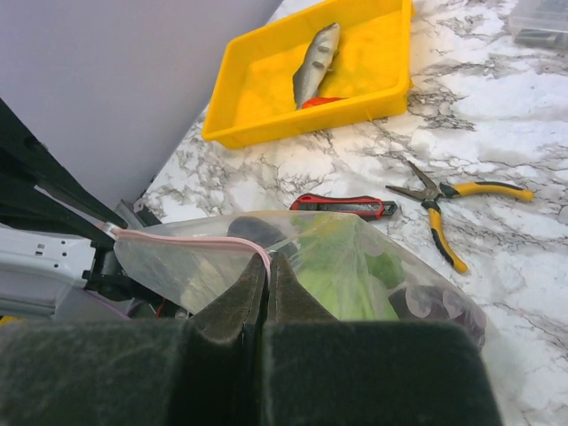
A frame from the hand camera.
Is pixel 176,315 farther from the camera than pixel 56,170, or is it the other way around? Pixel 176,315.
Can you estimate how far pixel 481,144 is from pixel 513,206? Approx. 9.1 centimetres.
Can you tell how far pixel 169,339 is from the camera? Approx. 3.4 centimetres.
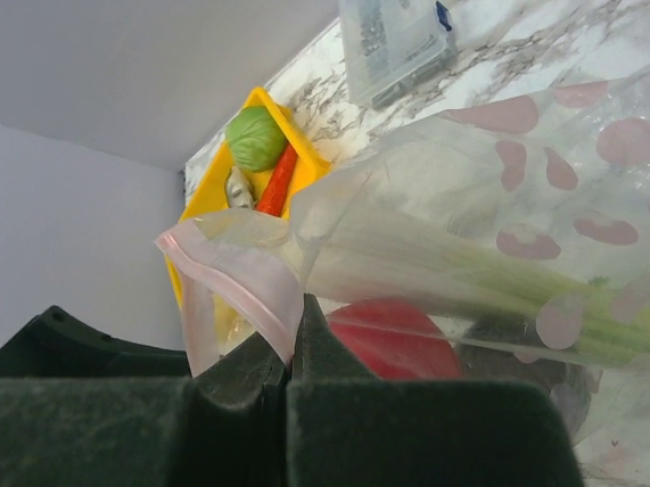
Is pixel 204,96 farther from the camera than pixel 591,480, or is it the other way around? Pixel 204,96.
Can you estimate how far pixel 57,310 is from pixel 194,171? Approx. 72.2 centimetres.
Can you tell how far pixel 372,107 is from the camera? Approx. 59.4 centimetres.
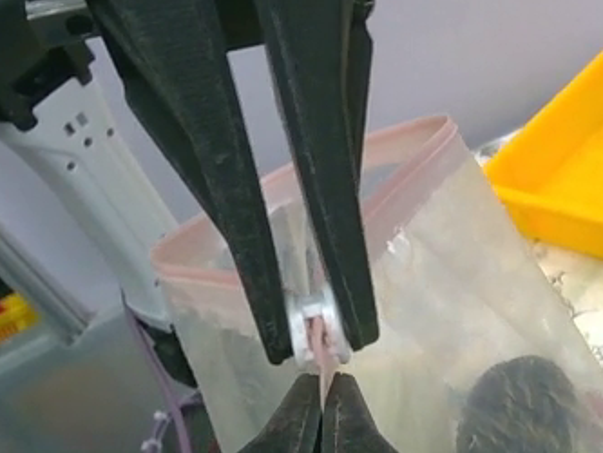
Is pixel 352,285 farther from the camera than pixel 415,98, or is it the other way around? Pixel 415,98.
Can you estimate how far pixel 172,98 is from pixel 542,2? Approx. 75.5 centimetres.
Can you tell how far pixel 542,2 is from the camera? Approx. 77.8 centimetres.
